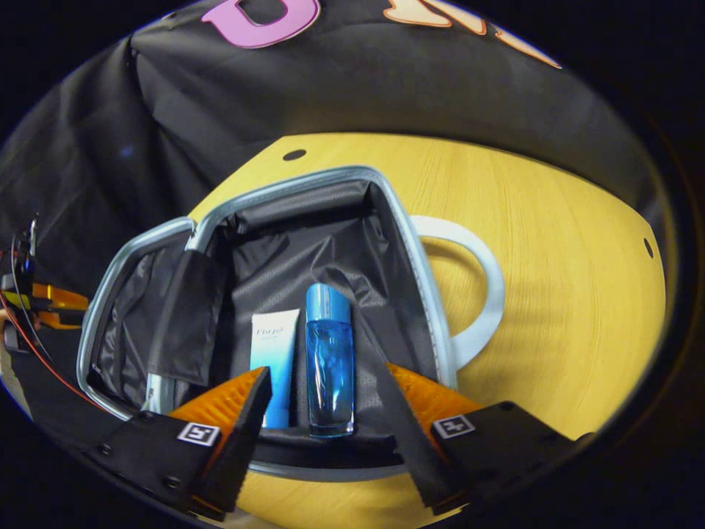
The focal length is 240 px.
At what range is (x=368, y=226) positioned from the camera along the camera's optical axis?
271mm

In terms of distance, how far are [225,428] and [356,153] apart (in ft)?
1.665

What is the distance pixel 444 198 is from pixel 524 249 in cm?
14.5

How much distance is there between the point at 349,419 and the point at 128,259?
42.0 cm

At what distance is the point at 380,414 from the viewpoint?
0.149 m

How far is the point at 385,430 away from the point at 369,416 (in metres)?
0.020

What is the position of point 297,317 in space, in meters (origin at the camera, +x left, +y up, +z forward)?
(0.052, -0.056, 0.217)

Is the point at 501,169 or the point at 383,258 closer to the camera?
the point at 383,258

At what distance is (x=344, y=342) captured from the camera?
178 millimetres

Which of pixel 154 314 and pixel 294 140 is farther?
pixel 294 140

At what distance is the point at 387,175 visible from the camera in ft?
1.249

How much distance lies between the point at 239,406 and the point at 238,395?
1.2 centimetres

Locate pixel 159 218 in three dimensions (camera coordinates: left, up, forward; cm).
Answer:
(79.1, 23.1, 73.6)

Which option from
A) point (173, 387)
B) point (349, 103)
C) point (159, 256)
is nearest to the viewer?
point (173, 387)

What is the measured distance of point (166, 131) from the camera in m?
0.556

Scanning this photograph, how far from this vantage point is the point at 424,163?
38.9 cm

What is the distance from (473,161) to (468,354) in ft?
1.345

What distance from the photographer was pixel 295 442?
0.449ft

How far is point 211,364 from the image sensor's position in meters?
0.187

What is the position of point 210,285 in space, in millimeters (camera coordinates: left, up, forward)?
(154, -25, 227)

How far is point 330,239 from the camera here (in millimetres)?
275

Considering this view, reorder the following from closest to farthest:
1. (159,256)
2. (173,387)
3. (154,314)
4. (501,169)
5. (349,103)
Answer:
1. (173,387)
2. (154,314)
3. (159,256)
4. (501,169)
5. (349,103)

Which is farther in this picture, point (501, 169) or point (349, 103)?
point (349, 103)
